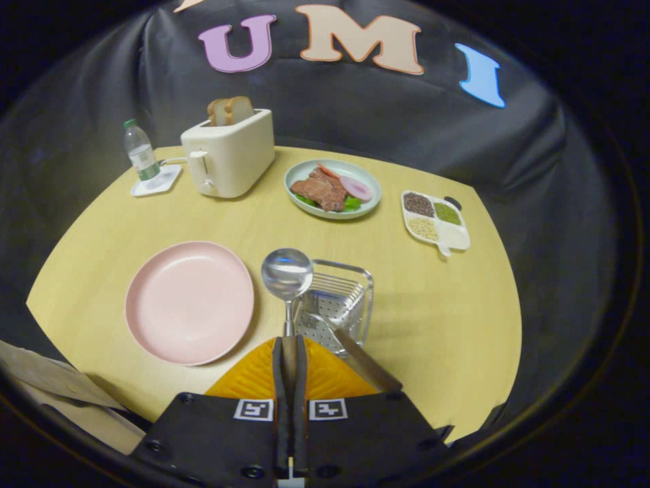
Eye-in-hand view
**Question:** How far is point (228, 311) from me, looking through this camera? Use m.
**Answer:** I'd say 0.269 meters.

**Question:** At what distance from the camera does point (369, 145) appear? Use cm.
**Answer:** The camera is 62.8 centimeters from point (369, 145).

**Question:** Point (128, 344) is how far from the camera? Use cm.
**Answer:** Roughly 20.5 centimeters.

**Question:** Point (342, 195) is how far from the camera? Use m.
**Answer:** It's about 0.417 meters away.

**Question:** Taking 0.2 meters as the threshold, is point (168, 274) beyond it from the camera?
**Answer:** yes

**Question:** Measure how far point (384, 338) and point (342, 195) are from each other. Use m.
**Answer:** Estimated: 0.296 meters.

